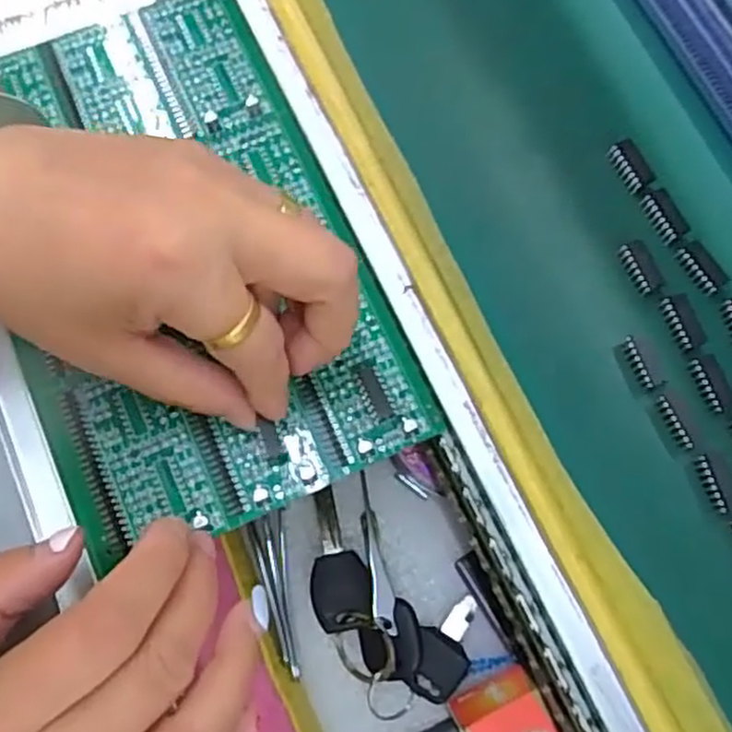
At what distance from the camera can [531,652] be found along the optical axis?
265 millimetres

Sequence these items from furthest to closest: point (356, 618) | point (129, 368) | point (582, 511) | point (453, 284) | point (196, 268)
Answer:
point (356, 618) > point (453, 284) > point (582, 511) > point (129, 368) > point (196, 268)

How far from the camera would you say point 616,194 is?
0.880ft

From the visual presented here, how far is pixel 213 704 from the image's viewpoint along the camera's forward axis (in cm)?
19.0

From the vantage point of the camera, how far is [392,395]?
0.255 meters

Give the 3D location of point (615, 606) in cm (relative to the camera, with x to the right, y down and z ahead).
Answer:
(7.7, 7.4, 22.3)

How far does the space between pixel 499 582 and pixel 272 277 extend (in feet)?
0.481

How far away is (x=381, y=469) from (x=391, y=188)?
12.5 centimetres

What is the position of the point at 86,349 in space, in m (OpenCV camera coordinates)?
(-0.078, -0.004, 0.202)

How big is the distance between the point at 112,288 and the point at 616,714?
0.195 metres

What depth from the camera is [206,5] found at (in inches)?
11.68

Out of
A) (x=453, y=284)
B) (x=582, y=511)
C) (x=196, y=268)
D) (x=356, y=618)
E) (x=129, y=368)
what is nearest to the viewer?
(x=196, y=268)

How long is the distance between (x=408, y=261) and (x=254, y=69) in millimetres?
104

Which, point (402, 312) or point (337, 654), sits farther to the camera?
point (337, 654)

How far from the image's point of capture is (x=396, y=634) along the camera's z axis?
29.5 cm

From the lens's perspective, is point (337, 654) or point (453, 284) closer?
point (453, 284)

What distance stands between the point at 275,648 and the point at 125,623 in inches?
4.73

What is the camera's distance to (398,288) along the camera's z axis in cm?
26.2

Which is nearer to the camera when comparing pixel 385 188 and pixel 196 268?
pixel 196 268

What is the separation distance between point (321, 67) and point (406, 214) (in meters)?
0.069

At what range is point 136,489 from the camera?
24.5 cm

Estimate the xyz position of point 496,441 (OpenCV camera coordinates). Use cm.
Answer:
(4.4, 2.5, 24.2)

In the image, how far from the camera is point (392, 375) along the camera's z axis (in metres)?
0.257
